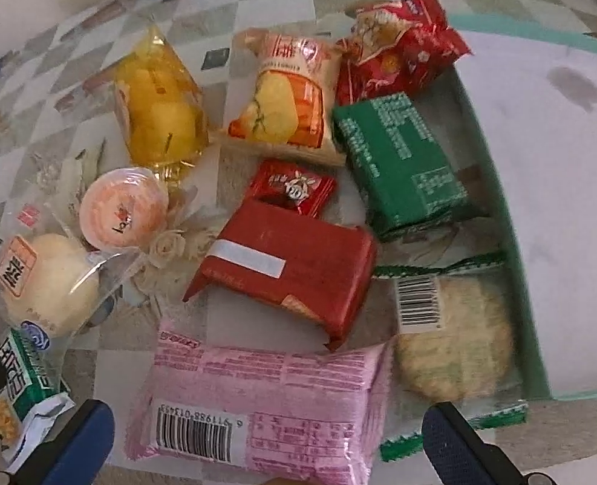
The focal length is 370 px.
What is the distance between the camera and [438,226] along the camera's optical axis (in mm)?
173

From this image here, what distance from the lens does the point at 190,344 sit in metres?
0.137

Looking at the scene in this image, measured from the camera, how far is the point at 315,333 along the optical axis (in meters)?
0.160

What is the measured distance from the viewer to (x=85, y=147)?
9.53 inches

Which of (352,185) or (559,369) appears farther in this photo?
(352,185)

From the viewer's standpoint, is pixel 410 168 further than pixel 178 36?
No

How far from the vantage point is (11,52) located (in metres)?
0.390

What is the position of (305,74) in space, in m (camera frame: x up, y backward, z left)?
(0.089, -0.182, -0.005)

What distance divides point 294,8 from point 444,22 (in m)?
0.146

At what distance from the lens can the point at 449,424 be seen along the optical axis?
3.31 inches

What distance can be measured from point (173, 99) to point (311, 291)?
12.9 cm

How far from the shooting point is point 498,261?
150 millimetres

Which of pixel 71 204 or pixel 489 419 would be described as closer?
pixel 489 419

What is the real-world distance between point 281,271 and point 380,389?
0.060 m

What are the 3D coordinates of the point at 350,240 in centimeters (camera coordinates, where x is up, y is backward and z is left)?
(0.1, -14.8, -2.1)

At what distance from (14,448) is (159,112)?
19.9cm

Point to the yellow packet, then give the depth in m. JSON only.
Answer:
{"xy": [158, 100], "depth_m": 0.182}

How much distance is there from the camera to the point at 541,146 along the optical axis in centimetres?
18.0
